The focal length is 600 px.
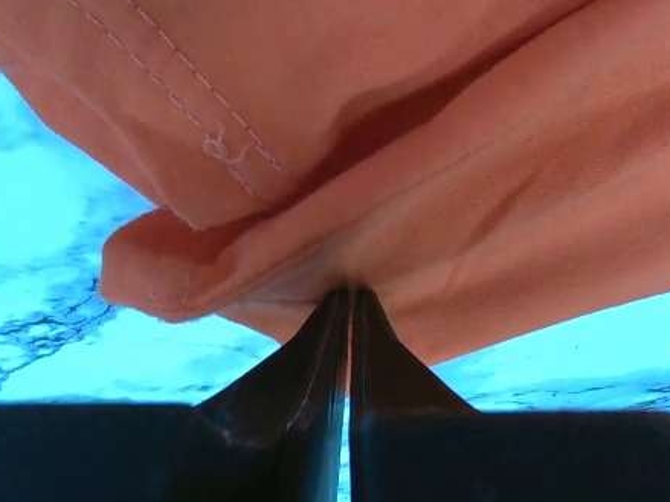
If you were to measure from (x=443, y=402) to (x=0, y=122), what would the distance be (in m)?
0.09

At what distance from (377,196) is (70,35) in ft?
0.19

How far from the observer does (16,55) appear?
0.314ft

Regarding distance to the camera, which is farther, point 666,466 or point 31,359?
point 31,359

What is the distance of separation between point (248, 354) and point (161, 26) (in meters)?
0.11

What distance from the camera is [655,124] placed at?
10.4 cm

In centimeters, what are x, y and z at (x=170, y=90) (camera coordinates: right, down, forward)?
(-2.8, -2.7, 10.2)

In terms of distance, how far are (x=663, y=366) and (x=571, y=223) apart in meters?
0.09

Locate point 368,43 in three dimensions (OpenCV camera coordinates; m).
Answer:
(0.006, -0.034, 0.096)

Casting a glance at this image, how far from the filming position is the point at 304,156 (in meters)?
0.11

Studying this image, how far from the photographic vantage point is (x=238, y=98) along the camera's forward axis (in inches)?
4.08

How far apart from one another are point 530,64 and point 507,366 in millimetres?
109

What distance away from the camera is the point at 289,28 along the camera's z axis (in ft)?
0.31

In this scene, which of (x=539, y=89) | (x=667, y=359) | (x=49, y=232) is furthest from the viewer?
(x=667, y=359)

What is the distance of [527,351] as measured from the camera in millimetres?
172

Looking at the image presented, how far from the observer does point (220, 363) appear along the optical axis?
18.3 cm

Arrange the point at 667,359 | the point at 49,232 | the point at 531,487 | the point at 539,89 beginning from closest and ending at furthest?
the point at 531,487 → the point at 539,89 → the point at 49,232 → the point at 667,359

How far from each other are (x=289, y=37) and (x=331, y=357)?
0.05 meters

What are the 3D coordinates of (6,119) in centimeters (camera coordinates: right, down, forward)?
(-6.0, -2.4, 11.2)

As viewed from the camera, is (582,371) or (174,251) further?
(582,371)

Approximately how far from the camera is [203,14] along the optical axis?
92mm

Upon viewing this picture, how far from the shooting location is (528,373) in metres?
0.18

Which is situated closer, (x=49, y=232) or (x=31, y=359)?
(x=49, y=232)
